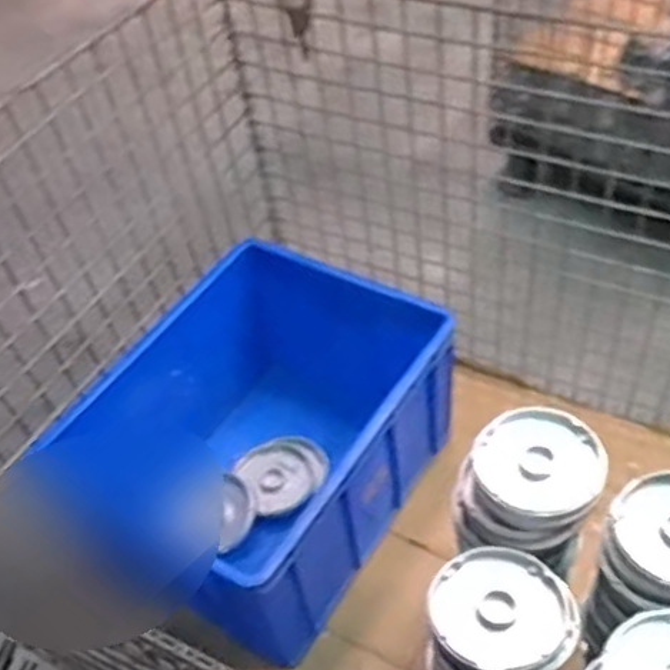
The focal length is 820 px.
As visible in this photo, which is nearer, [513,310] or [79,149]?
[79,149]

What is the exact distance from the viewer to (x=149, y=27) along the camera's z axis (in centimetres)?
114.8

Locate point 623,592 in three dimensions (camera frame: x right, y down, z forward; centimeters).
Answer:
(31.3, 27.8, 84.6)

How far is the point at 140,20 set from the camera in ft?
3.710

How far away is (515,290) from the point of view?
4.540 ft

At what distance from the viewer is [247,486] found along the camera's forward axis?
136.0 centimetres

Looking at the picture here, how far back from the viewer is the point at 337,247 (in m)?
1.553

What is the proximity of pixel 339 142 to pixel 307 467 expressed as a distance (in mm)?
536

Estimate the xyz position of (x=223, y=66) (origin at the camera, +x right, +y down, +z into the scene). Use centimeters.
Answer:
(-16.6, -40.5, 131.7)

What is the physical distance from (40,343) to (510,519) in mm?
654

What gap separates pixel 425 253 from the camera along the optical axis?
141.0cm

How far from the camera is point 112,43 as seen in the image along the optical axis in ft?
3.568

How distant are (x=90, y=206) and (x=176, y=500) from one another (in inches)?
17.95

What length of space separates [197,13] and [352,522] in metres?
0.762

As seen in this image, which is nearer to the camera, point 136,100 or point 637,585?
point 637,585

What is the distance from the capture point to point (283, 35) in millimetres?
1275

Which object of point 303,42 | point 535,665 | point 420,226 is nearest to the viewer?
point 535,665

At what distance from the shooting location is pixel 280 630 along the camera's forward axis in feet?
3.655

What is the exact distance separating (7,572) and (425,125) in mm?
864

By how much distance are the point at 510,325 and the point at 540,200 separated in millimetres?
278

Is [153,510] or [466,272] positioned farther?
[466,272]

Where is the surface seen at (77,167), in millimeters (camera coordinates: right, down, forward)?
(-326, -209, 1100)

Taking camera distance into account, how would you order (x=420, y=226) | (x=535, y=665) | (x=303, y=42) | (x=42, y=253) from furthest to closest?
(x=420, y=226) → (x=303, y=42) → (x=42, y=253) → (x=535, y=665)
